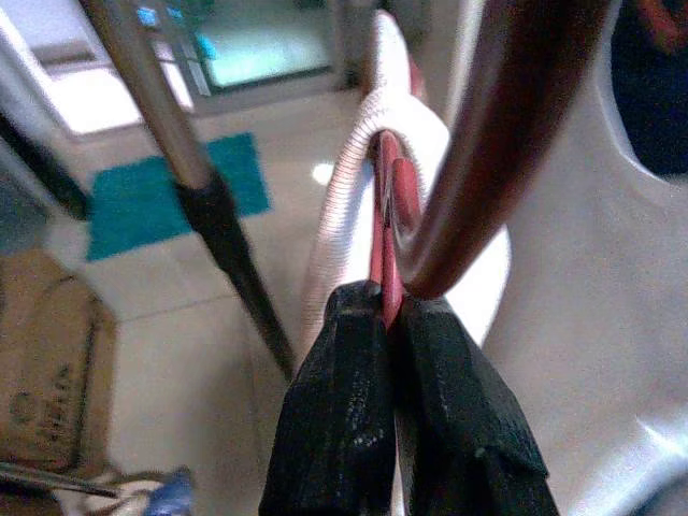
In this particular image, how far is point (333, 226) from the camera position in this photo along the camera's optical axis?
12.6cm

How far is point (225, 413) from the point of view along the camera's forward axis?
0.840 meters

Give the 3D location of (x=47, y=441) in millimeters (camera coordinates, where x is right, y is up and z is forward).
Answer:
(-456, -282, 666)

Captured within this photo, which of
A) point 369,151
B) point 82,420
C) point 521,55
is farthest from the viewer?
point 82,420

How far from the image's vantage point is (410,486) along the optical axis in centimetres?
6.7

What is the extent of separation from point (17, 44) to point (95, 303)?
715mm

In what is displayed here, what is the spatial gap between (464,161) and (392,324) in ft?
0.104

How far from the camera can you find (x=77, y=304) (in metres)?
0.833

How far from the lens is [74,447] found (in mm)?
723

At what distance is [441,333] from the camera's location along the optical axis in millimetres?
70

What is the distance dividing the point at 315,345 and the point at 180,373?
0.909 meters

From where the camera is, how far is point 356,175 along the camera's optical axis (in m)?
0.120

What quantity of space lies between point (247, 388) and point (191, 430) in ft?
0.419

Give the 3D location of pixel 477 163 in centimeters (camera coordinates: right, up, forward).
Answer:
(1.9, 1.4, 6.3)

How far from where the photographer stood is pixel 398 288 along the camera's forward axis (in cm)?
8.3

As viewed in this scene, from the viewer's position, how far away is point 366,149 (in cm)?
11.8

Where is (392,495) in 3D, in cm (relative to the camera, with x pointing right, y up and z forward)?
(0.8, -3.8, 7.0)

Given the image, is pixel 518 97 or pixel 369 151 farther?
pixel 369 151

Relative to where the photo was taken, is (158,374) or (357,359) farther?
(158,374)

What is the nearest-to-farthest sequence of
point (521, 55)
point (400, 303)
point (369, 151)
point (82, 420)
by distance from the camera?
point (521, 55)
point (400, 303)
point (369, 151)
point (82, 420)

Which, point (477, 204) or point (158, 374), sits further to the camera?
point (158, 374)

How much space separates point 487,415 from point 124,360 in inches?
39.37
